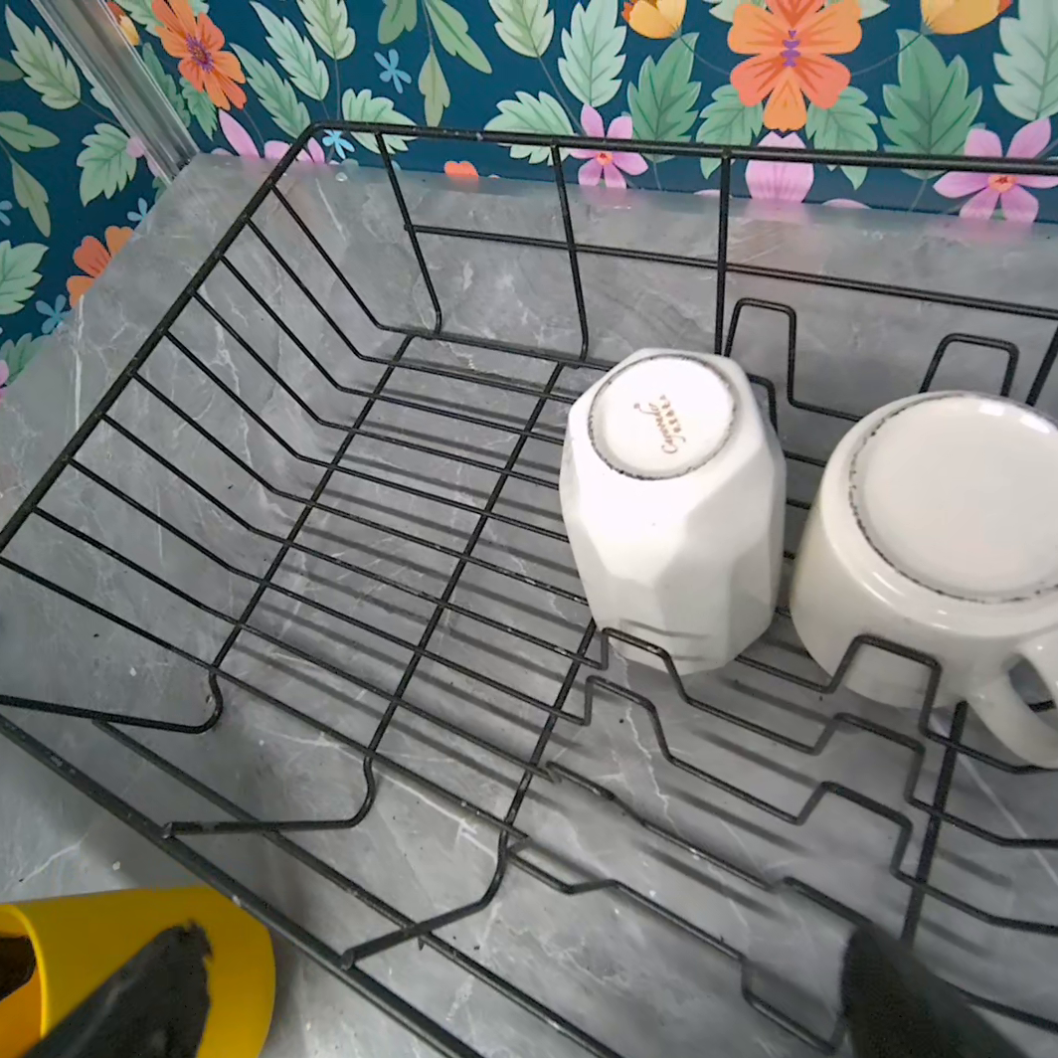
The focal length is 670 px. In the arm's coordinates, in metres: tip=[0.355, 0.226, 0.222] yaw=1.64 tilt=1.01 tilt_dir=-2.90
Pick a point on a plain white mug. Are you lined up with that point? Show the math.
Plain white mug: at (958, 557)
Where the gripper would land if lowered straight down: (651, 974)
Error right in the image ≈ 0.111 m
Error up in the image ≈ 0.099 m
Image right, in the arm's axes = (cos(yaw), sin(yaw)) = (cos(1.64), sin(1.64)) = (-0.069, 0.998)
Image up, in the arm's axes = (-sin(yaw), cos(yaw)) = (-0.998, -0.069)
Move = error right * image right + error up * image up = 0.111 * (-0.069, 0.998) + 0.099 * (-0.998, -0.069) = (-0.106, 0.104) m
New position = tip + move = (0.355, 0.226) + (-0.106, 0.104) = (0.249, 0.330) m
Length of the move = sqrt((-0.106)^2 + 0.104^2) = 0.148 m
Lined up (within 0.02 m)? 0.148 >= 0.02, so no
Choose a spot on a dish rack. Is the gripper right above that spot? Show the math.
Dish rack: at (287, 519)
Where the gripper would land if lowered straight down: (651, 974)
Error right in the image ≈ -0.199 m
Error up in the image ≈ 0.237 m
Image right, in the arm's axes = (cos(yaw), sin(yaw)) = (cos(1.64), sin(1.64)) = (-0.069, 0.998)
Image up, in the arm's axes = (-sin(yaw), cos(yaw)) = (-0.998, -0.069)
Move = error right * image right + error up * image up = -0.199 * (-0.069, 0.998) + 0.237 * (-0.998, -0.069) = (-0.223, -0.215) m
New position = tip + move = (0.355, 0.226) + (-0.223, -0.215) = (0.132, 0.011) m
Length of the move = sqrt((-0.223)^2 + (-0.215)^2) = 0.310 m
Lined up (within 0.02 m)? 0.310 >= 0.02, so no
